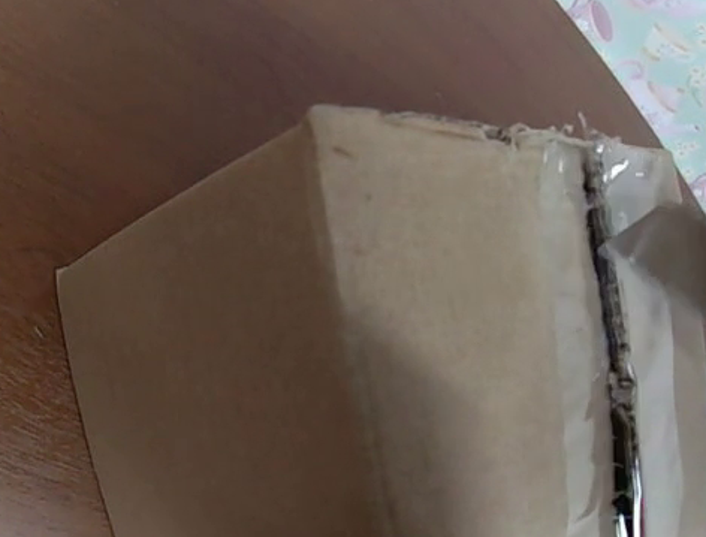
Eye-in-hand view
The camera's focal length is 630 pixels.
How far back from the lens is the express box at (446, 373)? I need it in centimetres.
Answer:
Approx. 9.3 cm.
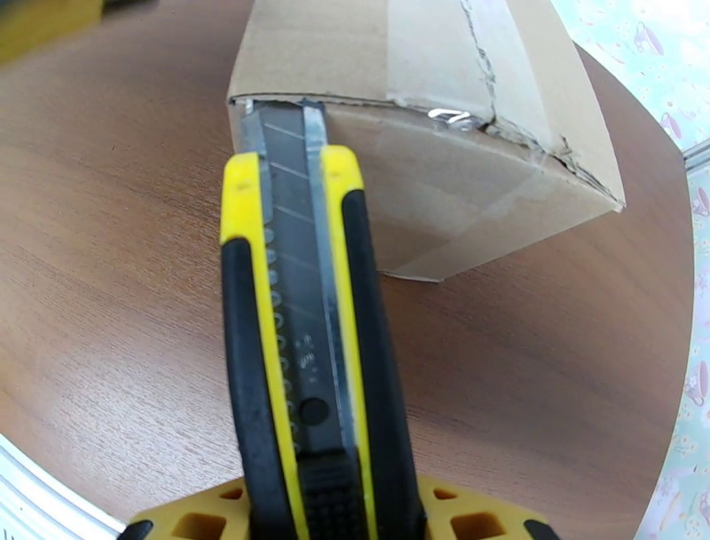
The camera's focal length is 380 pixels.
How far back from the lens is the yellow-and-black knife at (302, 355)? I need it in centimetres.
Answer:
Approx. 6.5 cm.
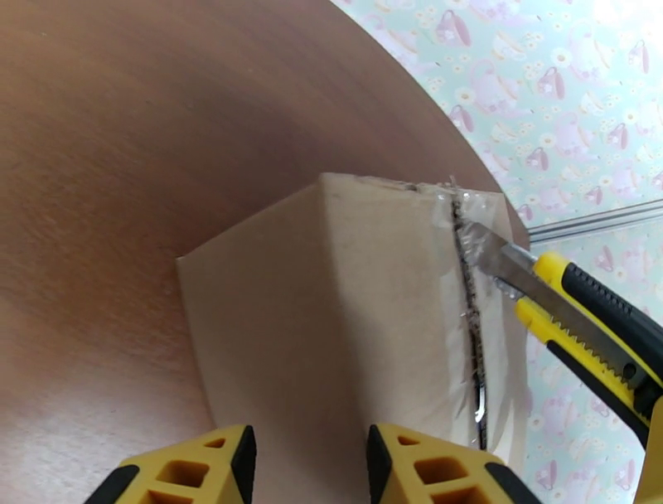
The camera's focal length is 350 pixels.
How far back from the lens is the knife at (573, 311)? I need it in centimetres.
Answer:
Approx. 8.9 cm.
